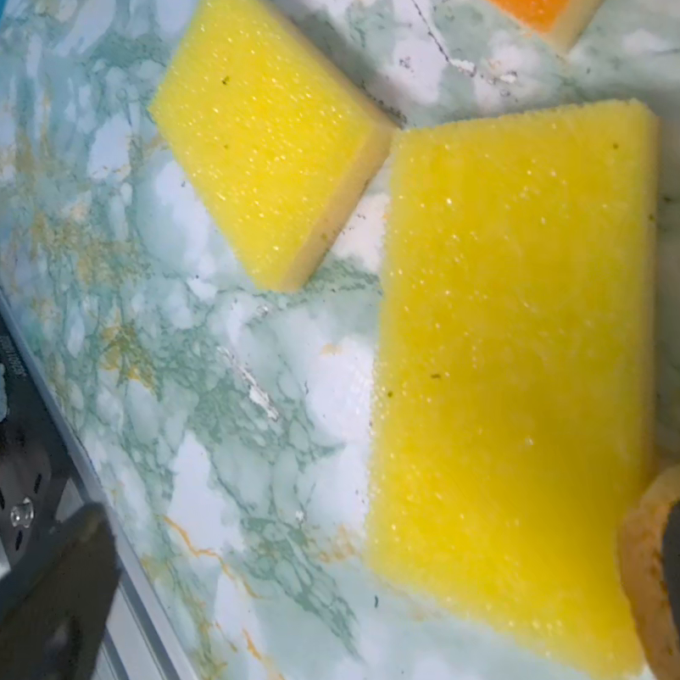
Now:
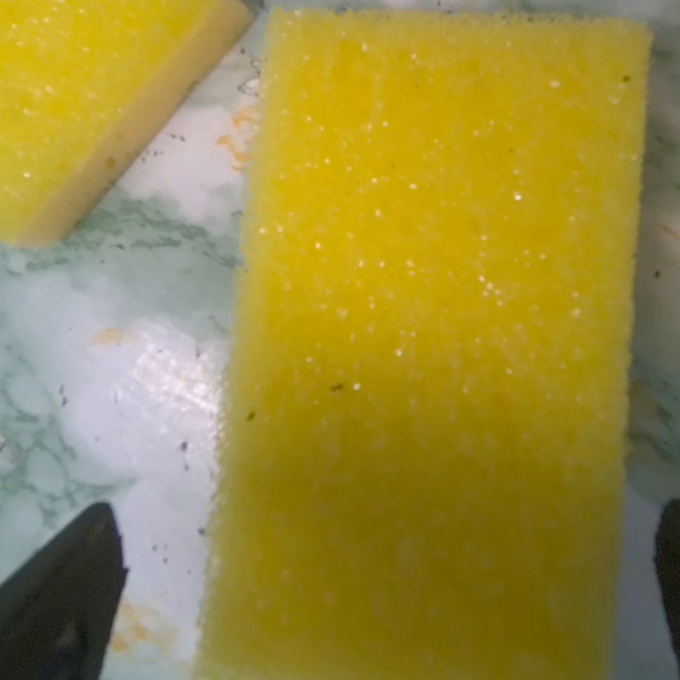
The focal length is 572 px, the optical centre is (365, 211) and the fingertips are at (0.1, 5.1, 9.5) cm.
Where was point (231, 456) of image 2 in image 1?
[380, 421]
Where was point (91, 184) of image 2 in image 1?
[314, 251]
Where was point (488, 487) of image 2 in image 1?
[531, 450]
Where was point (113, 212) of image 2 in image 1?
[329, 268]
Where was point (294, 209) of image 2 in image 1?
[408, 259]
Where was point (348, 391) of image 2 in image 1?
[442, 378]
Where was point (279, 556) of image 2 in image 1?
[407, 490]
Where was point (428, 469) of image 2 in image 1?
[492, 435]
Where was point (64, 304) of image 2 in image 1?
[305, 328]
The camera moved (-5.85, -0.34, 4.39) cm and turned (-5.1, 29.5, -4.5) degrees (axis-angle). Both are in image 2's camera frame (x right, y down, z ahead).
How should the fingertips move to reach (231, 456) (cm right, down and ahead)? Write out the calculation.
Match in image 1: (380, 421)
Lens distortion: small
With the camera's turn undone = (380, 421) rotated by (5.1, -29.5, 4.5) degrees = (48, 376)
Disparity in x = 48 - 231 = -183 px
Pixels from centre = 48 - 365 = -317 px
Depth = (focal length · move right - pixels from centre · move ahead) / disparity = (572 · (-5.85) - (-317) · 4.39) / (-183) = (-3346.2 - (-1391.63)) / (-183) = -1954.57 / (-183) = 10.7 cm
Right of the camera ≈ -2.5 cm
Down from the camera ≈ 4.3 cm
From the fingertips = (right, down, depth) - fingertips = (-2.5, 4.3, 10.7) - (0.1, 5.1, 9.5) = (-2.6, -0.8, 1.2) cm
Between the fingers? maybe
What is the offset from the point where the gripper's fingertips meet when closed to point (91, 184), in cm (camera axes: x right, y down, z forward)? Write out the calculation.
Match in image 1: (314, 251)
Lens distortion: small
With the camera's turn undone = (314, 251) rotated by (5.1, -29.5, 4.5) degrees = (-31, 183)
Disparity in x = -31 - 91 = -122 px
Pixels from centre = -31 - 365 = -396 px
Depth = (focal length · move right - pixels from centre · move ahead) / disparity = (572 · (-5.85) - (-396) · 4.39) / (-122) = (-3346.2 - (-1738.44)) / (-122) = -1607.76 / (-122) = 13.2 cm
Right of the camera = (x - centre x) · depth / focal length = (91 - 365) · 13.2 / 572 = -6.3 cm
Down from the camera = (y - centre y) · depth / focal length = (184 - 211) · 13.2 / 572 = -0.6 cm
From the fingertips = (right, down, depth) - fingertips = (-6.3, -0.6, 13.2) - (0.1, 5.1, 9.5) = (-6.4, -5.7, 3.7) cm
Between the fingers? no
